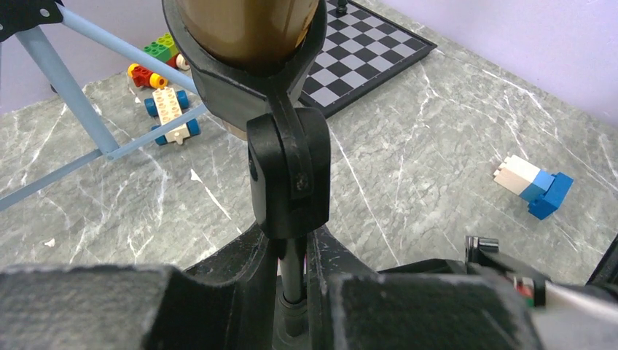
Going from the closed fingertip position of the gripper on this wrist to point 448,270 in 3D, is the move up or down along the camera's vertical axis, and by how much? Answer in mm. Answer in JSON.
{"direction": "down", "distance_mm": 37}

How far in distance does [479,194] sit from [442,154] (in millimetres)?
80

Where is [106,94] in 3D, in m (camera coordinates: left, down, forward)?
(0.336, -0.137, 0.519)

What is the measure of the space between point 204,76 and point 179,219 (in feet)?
1.122

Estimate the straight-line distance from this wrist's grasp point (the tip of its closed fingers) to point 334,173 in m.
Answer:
0.299

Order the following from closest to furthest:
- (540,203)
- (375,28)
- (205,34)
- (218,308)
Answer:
(218,308), (205,34), (540,203), (375,28)

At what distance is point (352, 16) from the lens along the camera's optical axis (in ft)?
2.198

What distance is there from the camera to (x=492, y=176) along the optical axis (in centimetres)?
45.5

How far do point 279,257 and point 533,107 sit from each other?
618mm

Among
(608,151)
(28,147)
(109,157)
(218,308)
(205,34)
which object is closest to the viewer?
(218,308)

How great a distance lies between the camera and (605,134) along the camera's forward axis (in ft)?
1.711

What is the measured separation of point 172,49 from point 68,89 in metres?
0.271

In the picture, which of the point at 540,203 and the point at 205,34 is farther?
the point at 540,203

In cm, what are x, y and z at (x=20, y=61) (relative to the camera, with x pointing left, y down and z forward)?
(42.4, -17.0, 46.0)

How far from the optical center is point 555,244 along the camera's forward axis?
39.4 centimetres

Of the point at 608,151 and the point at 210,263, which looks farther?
the point at 608,151

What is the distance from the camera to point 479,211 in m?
0.419

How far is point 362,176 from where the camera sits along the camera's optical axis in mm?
444

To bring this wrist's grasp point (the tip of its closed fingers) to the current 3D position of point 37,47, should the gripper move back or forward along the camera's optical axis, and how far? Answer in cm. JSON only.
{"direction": "forward", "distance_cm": 11.4}

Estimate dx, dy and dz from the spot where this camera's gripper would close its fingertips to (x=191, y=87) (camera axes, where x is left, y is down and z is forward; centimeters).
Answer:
(11.9, -11.4, 18.6)

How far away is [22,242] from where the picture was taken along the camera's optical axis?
0.362 metres

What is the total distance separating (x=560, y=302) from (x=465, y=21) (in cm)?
71.6

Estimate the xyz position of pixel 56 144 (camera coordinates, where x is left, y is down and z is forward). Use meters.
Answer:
(0.365, -0.048, 0.451)

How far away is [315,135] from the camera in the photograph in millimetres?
78

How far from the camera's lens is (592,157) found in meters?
0.488

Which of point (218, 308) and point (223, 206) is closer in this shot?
point (218, 308)

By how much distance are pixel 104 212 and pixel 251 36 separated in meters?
0.406
